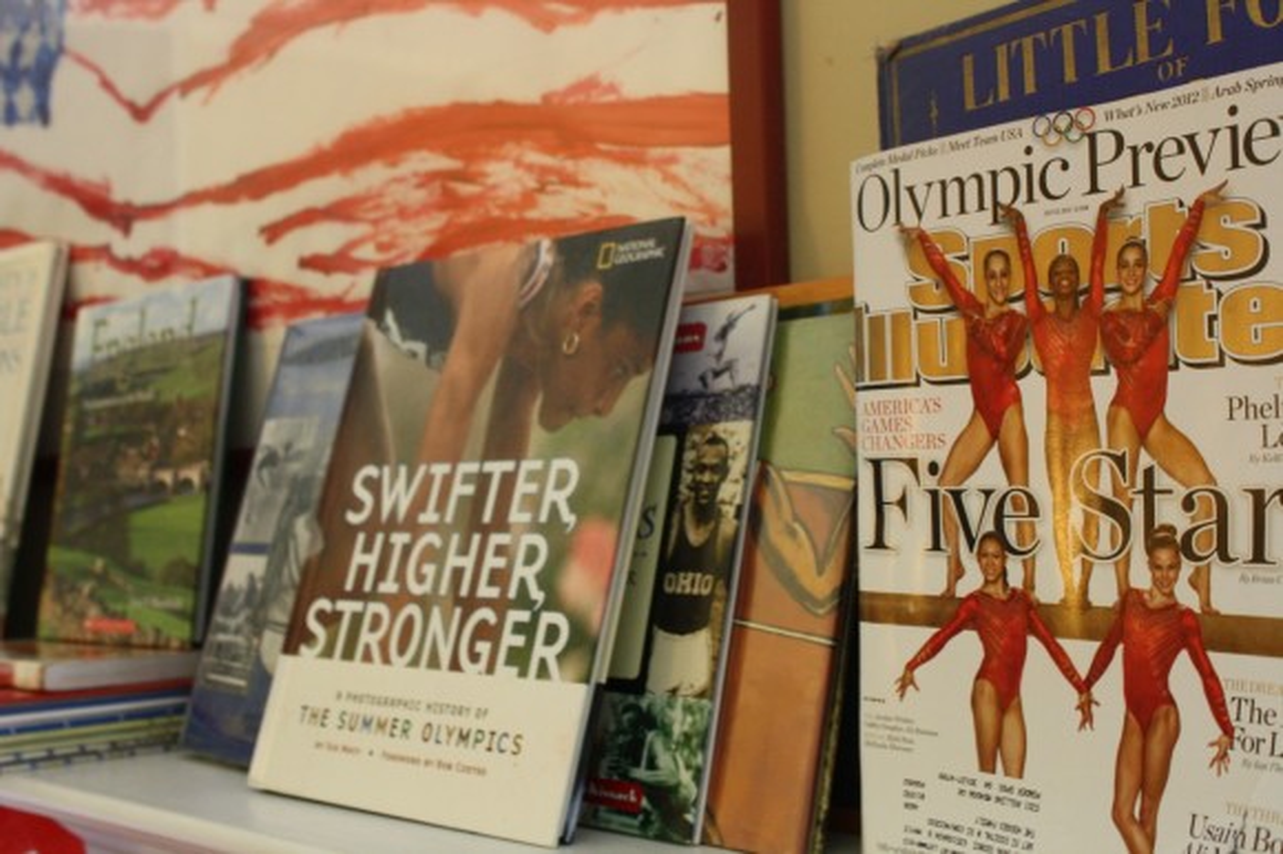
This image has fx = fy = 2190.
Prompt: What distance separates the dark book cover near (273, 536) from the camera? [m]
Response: 1.174m, roughly.

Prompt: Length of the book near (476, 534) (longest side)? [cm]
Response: Around 28.2cm, longest side.

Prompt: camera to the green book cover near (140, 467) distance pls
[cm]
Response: The depth is 129.9cm.

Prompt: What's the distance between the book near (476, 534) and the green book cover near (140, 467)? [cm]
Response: Somewhere around 35.5cm.

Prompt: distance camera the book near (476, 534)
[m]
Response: Approximately 1.022m.

